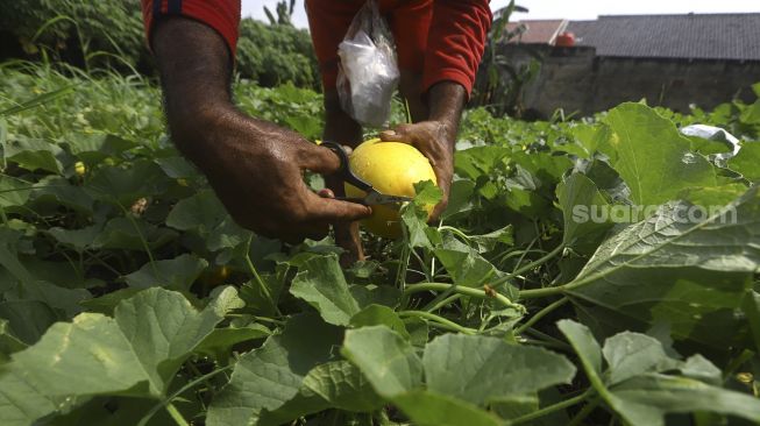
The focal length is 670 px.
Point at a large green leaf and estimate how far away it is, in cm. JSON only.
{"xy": [675, 272], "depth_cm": 56.7}
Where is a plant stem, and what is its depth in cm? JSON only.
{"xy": [462, 292], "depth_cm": 66.3}
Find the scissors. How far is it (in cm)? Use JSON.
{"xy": [360, 182], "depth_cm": 82.9}
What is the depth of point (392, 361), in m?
0.458
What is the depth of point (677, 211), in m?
0.601
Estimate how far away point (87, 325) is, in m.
0.511
